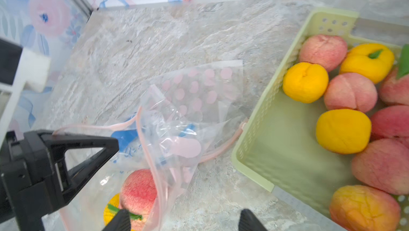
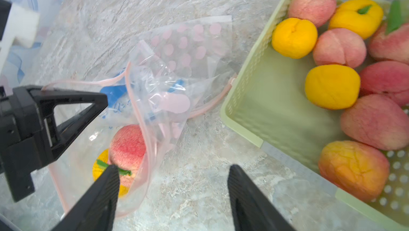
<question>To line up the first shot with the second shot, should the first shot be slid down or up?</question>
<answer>up</answer>
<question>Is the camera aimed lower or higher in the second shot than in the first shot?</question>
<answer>lower</answer>
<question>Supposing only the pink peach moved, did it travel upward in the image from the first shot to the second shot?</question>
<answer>yes</answer>
